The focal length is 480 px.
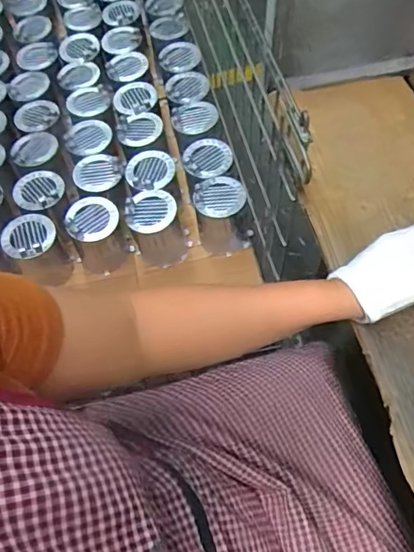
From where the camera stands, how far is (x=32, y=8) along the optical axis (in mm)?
1126

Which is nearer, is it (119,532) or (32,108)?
(119,532)

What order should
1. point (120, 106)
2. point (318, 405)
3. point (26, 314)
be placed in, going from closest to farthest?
point (26, 314)
point (318, 405)
point (120, 106)

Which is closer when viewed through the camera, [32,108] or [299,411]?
[299,411]

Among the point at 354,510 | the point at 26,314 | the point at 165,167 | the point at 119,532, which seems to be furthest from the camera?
the point at 165,167

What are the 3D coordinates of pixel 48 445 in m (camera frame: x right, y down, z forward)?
(-0.092, 0.098, 0.279)

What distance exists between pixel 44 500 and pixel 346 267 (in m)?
0.340

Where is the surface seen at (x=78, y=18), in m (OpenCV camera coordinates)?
(-0.296, -0.594, 1.088)

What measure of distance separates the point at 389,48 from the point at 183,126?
1.186 ft

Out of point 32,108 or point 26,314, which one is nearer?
point 26,314

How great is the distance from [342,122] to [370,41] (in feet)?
0.485

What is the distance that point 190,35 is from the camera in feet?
3.260

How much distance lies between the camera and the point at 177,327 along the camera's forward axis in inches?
17.23

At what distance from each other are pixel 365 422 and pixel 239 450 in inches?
17.54

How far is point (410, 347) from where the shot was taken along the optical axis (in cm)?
47.9

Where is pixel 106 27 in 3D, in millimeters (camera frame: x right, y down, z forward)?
(-229, -565, 1075)

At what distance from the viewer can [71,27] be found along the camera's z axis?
1058 mm

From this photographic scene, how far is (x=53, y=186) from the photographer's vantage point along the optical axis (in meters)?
0.830

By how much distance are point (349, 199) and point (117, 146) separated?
474 mm

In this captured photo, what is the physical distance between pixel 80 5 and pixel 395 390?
109.9 cm

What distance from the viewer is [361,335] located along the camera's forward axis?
486 millimetres

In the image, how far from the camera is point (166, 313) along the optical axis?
17.07 inches

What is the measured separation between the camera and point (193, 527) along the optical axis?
17.06 inches
